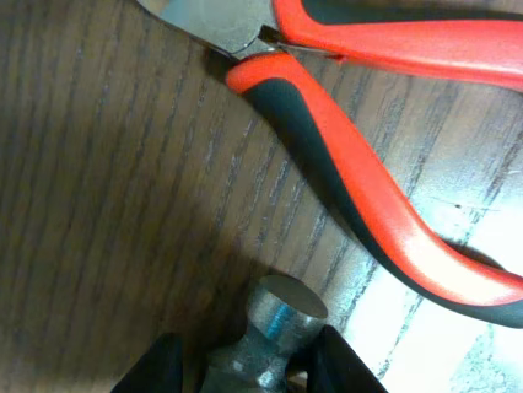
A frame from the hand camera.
Input: With the photo rotated by two full turns, is the red-handled pliers seen at <364, 173> to the right or left of the small hammer seen at <276, 318>?
Output: Right.
Input: In which direction, leftward or rightward from the camera, would a sideways sweep of the small hammer seen at <276, 318> bring it into contact with the red-handled pliers seen at <364, 173>?
Output: Rightward.
